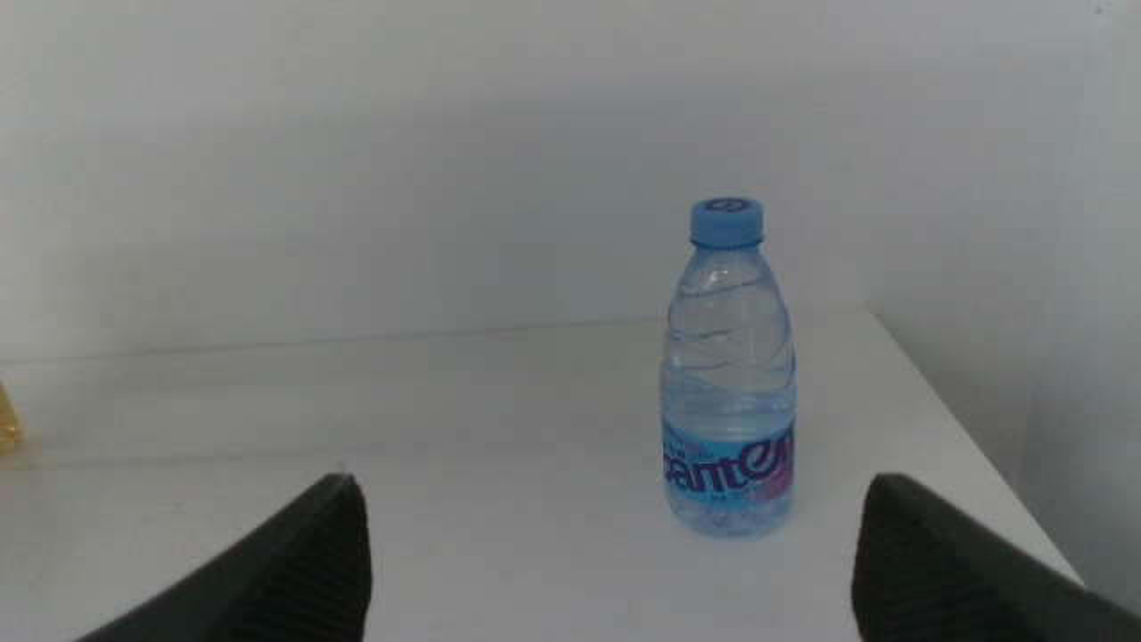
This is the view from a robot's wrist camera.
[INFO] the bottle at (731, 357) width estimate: 6 centimetres
